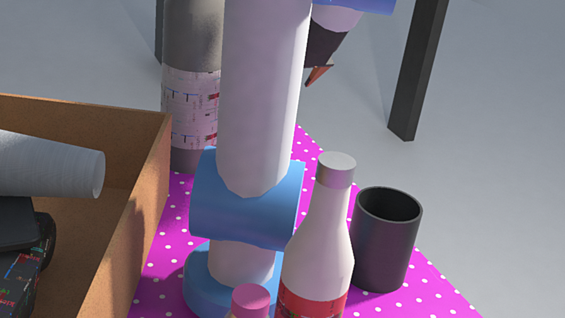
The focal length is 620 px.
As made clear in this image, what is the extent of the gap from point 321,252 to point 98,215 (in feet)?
1.23

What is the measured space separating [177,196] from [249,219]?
0.904 ft

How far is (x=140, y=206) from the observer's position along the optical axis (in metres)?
0.63

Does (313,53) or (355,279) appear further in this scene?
(313,53)

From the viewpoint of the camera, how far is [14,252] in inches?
21.78

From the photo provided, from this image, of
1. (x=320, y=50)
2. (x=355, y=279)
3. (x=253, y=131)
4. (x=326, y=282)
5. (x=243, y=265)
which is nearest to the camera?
(x=326, y=282)

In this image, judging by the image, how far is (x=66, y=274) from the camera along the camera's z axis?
0.66 meters

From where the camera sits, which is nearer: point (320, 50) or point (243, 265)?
point (243, 265)

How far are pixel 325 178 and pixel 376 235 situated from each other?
0.22 m

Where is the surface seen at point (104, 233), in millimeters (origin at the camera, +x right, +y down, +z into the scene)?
(-212, 88, 735)

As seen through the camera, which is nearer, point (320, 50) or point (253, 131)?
point (253, 131)

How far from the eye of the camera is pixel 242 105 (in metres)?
0.52

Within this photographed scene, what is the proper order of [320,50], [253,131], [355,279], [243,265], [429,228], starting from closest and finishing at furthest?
[253,131], [243,265], [355,279], [320,50], [429,228]

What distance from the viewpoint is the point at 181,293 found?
0.66 metres

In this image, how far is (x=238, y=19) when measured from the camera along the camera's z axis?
1.589 ft

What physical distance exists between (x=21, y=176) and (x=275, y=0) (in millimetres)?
314

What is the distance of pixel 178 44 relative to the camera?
2.615ft

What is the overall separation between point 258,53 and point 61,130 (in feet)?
1.29

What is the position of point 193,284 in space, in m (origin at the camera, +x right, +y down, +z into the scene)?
(-0.090, 0.127, 0.628)

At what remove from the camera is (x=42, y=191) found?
2.012ft

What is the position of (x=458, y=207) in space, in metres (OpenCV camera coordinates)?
(0.765, 0.209, 2.682)

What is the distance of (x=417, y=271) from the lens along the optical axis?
0.75 metres

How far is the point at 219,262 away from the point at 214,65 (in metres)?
0.30
